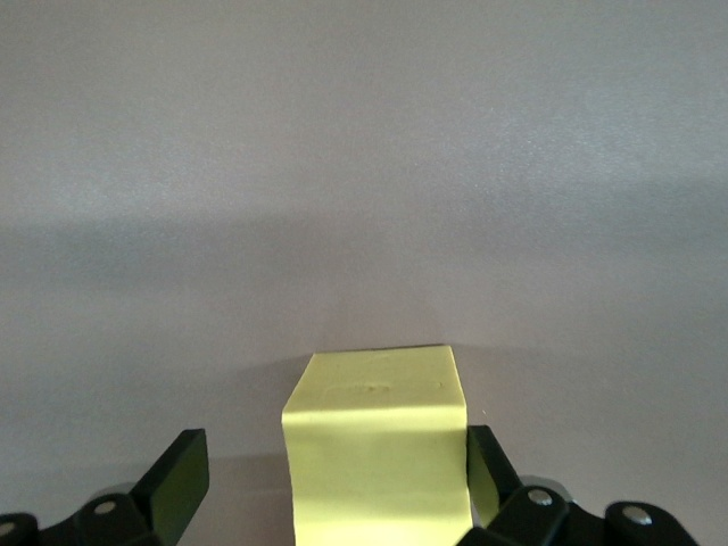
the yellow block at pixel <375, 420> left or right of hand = Right
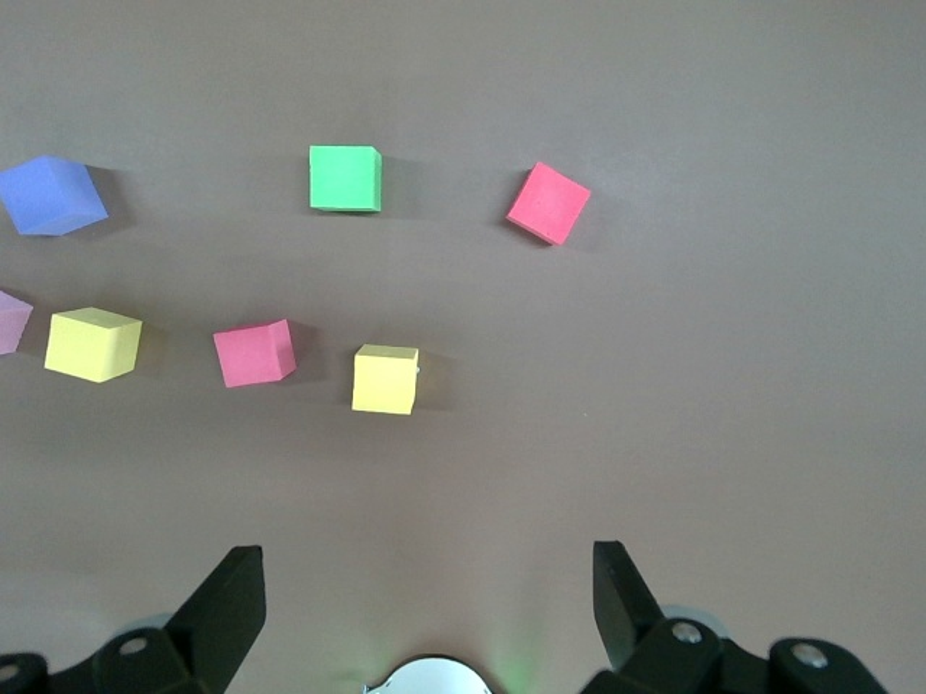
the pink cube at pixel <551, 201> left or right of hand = Right
